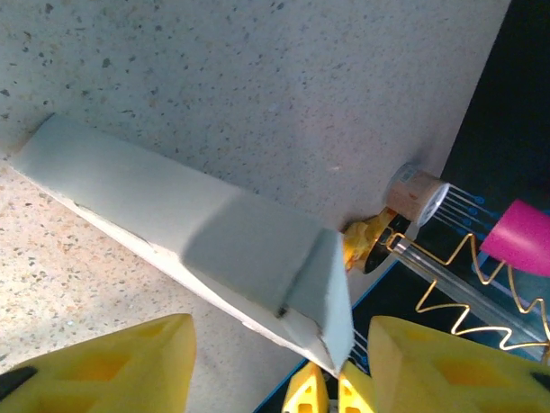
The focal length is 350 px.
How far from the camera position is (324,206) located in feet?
1.297

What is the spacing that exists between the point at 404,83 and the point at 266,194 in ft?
0.656

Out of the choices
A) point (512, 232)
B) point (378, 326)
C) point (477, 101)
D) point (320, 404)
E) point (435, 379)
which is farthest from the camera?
point (477, 101)

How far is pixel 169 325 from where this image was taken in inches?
3.20

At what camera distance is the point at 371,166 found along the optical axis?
426mm

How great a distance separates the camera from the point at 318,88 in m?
0.269

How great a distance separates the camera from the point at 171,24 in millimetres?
163

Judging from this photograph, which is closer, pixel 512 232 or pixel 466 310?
pixel 512 232

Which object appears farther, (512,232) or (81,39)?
(512,232)

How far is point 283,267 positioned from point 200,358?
34.6cm

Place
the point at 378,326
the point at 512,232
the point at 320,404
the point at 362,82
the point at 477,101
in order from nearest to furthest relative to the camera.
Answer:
the point at 378,326
the point at 320,404
the point at 362,82
the point at 512,232
the point at 477,101

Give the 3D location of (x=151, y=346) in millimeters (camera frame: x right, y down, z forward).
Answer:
(-25, 29, 72)

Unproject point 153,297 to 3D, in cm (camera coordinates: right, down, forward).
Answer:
(-9.3, 6.9, 26.7)

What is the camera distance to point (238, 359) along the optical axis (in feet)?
1.546

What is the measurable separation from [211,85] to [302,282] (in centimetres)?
14.8

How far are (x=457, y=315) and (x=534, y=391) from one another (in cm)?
91.5

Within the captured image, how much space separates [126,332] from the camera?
0.256 feet

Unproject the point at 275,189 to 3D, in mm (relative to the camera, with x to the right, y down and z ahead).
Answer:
(0, -15, 304)

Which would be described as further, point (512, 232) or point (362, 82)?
point (512, 232)

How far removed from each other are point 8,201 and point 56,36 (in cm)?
7.5

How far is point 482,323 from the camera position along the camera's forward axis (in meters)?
0.824

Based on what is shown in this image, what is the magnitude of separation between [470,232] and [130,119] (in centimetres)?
75.9

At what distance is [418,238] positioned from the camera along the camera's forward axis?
0.907 meters
